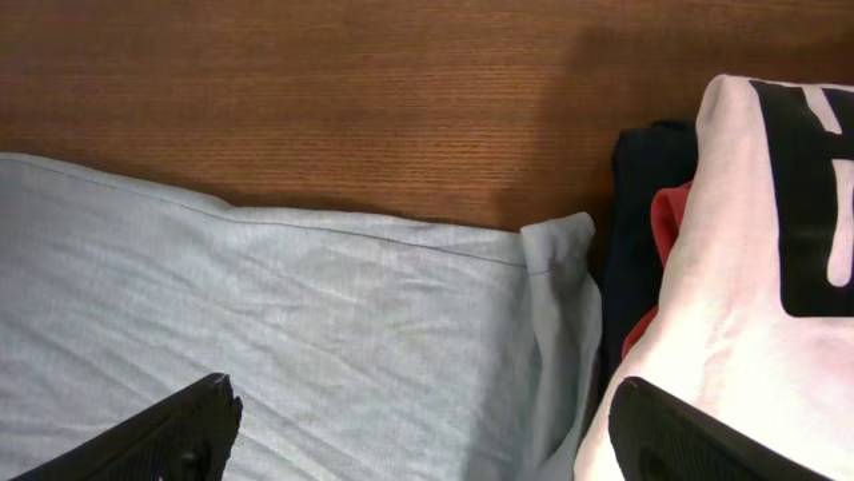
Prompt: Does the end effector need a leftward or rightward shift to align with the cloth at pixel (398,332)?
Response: left

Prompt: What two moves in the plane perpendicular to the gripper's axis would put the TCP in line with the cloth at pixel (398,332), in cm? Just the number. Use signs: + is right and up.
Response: (-1.3, -5.9)

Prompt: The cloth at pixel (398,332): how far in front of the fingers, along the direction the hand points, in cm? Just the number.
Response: 10.3

